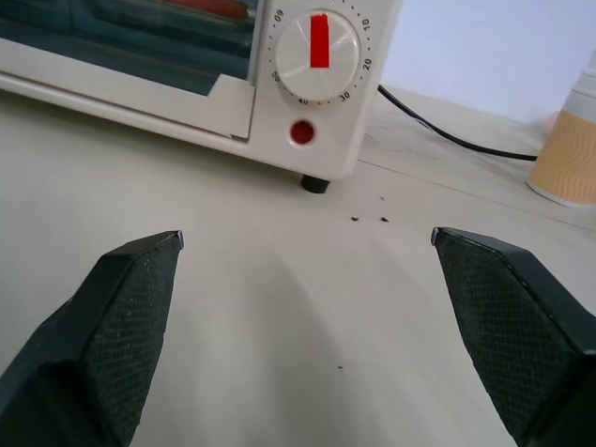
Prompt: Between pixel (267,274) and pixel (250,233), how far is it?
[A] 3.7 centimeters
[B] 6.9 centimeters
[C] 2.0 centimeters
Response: [A] 3.7 centimeters

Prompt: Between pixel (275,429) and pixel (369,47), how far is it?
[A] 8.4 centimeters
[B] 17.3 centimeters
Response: [B] 17.3 centimeters

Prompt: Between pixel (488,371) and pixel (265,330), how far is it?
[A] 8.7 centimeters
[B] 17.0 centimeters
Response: [A] 8.7 centimeters

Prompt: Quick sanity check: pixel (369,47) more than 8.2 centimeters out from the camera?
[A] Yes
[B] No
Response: [A] Yes

